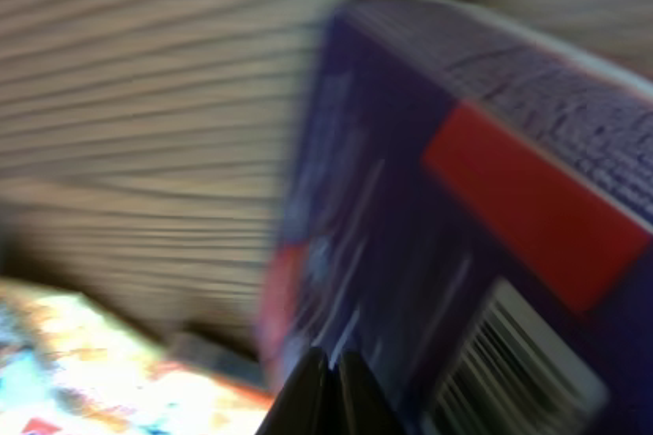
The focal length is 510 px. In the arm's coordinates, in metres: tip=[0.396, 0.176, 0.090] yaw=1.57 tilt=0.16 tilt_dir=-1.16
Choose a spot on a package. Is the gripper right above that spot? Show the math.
Package: pixel (21, 382)
Spot straight below the gripper: (371, 160)
Error right in the picture ≈ -0.146 m
Error up in the picture ≈ -0.103 m
Picture right, in the arm's axes = (cos(yaw), sin(yaw)) = (cos(1.57), sin(1.57)) = (0.001, 1.000)
Picture up, in the arm's axes = (-sin(yaw), cos(yaw)) = (-1.000, 0.001)
Move = error right * picture right + error up * picture up = -0.146 * (0.001, 1.000) + (-0.103) * (-1.000, 0.001) = (0.103, -0.146) m
Goal = tip + move = (0.396, 0.176) + (0.103, -0.146) = (0.499, 0.030) m
Length of the move = sqrt(0.103^2 + (-0.146)^2) = 0.179 m
Lined up (within 0.02 m)? 0.179 >= 0.02, so no
